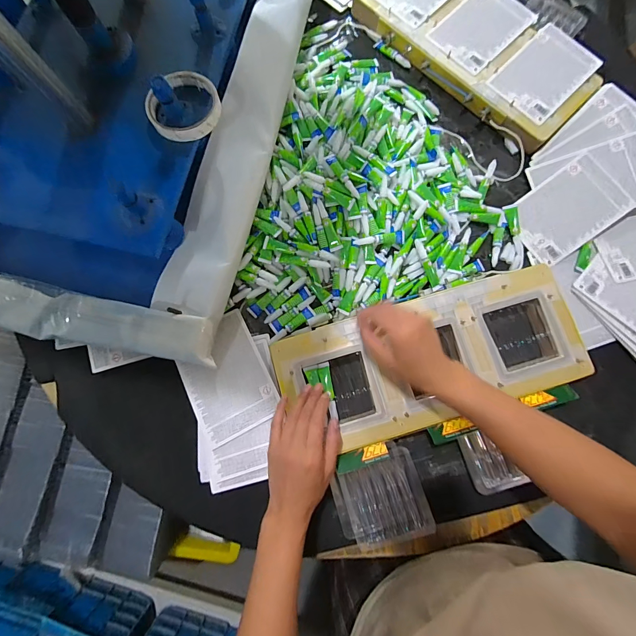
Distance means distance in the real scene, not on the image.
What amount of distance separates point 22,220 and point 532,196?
71.1 centimetres

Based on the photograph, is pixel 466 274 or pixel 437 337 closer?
pixel 437 337

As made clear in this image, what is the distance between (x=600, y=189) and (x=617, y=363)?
0.271m

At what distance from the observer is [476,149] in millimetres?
559

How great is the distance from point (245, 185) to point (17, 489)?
666mm

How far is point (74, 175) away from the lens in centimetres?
38.1

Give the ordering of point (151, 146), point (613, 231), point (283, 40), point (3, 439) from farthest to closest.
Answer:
point (3, 439)
point (613, 231)
point (283, 40)
point (151, 146)

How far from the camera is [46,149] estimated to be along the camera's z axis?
385 mm

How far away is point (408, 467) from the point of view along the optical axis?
467mm

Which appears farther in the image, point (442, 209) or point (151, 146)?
point (442, 209)

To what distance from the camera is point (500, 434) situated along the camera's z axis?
14.71 inches

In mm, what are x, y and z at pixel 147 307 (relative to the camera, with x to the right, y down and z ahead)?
(-219, -16, 421)

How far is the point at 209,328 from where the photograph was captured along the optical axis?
444mm

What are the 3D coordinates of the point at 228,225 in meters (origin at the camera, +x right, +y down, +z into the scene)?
(-0.125, -0.130, 0.450)

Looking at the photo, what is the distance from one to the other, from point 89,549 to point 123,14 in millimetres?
829

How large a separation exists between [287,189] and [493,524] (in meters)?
0.570

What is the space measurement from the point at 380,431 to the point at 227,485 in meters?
0.219

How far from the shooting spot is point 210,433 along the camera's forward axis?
0.466 m

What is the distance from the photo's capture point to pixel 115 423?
50.0 centimetres

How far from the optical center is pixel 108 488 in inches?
23.78

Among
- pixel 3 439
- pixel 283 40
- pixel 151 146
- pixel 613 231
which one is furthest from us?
pixel 3 439

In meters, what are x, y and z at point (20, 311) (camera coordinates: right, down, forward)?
(-0.388, -0.011, 0.426)

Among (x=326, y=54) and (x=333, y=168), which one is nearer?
(x=333, y=168)
